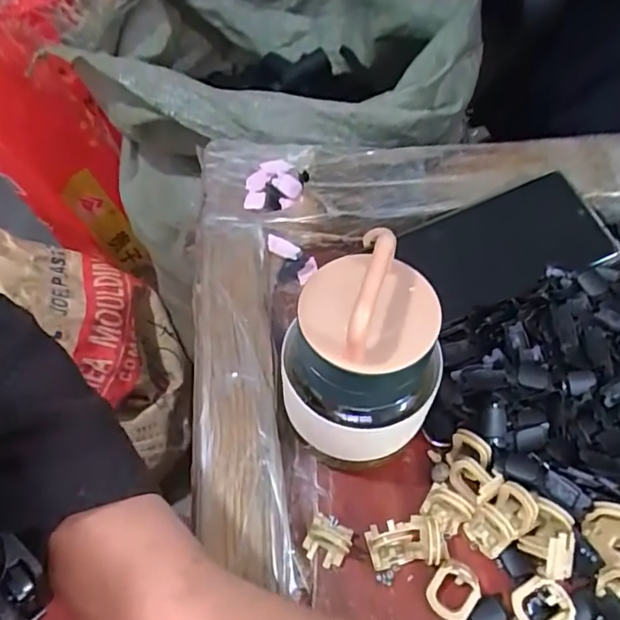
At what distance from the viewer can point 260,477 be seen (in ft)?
0.92

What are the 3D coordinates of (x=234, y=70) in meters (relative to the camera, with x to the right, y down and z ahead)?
(-0.102, -0.322, 0.723)

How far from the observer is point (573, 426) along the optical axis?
0.919 feet

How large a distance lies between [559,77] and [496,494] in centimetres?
42.6

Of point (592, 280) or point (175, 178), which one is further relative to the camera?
point (175, 178)

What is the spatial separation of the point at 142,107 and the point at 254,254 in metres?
0.22

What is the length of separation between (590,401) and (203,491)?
0.690ft

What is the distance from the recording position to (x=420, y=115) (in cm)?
44.2

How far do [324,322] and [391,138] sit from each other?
279 millimetres

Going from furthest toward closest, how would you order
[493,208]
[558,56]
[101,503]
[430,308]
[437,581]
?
[558,56] > [493,208] > [437,581] > [430,308] > [101,503]

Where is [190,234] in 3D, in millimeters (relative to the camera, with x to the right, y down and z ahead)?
(-127, -80, 571)

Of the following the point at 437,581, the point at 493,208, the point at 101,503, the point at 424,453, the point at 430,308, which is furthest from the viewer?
the point at 493,208

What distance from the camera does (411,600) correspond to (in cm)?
26.0

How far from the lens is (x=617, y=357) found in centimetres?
29.6

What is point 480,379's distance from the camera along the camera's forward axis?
29.9 centimetres

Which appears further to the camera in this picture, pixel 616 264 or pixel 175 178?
pixel 175 178

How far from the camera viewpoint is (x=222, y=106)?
44.9cm

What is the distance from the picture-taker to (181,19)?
720mm

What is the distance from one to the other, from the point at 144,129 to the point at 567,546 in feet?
1.56

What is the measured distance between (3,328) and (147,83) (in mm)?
303

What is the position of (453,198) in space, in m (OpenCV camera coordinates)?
(0.097, -0.076, 0.366)

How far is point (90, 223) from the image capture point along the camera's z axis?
0.83m
